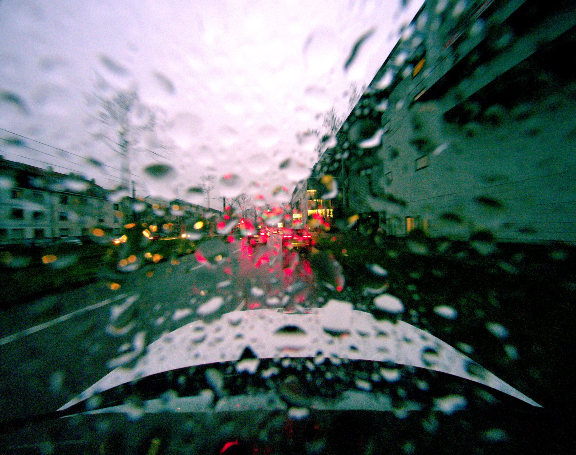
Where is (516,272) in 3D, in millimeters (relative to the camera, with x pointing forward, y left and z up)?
(5356, -5570, -1124)

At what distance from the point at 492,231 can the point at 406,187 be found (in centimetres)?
961

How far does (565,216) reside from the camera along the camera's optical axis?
1002 centimetres

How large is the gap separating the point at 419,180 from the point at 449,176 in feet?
11.2

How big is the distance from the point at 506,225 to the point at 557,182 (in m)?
3.09

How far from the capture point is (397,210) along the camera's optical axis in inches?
936

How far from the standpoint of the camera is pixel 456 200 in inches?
629

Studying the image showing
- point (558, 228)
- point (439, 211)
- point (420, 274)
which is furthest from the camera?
point (439, 211)

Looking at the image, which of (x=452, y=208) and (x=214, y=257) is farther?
(x=452, y=208)

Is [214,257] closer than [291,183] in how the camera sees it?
Yes

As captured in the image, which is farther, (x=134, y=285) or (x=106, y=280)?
(x=106, y=280)

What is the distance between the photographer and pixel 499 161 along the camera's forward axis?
42.2 ft

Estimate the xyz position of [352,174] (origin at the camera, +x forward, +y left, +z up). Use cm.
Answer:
(900, -253, 213)

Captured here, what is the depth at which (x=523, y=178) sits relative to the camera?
1163 centimetres

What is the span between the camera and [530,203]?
1137 cm

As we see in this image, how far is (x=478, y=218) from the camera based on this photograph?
14.3 meters

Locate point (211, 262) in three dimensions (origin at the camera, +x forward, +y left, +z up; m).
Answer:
(10.15, 3.79, -1.69)

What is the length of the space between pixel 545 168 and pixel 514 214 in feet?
8.52

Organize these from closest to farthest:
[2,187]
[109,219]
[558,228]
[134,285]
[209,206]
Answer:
[134,285], [558,228], [209,206], [2,187], [109,219]

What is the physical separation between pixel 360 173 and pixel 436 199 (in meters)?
12.9

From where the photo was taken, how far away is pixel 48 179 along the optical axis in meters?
38.7

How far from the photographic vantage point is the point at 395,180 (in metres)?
23.9

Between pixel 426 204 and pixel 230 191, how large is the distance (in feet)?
92.1
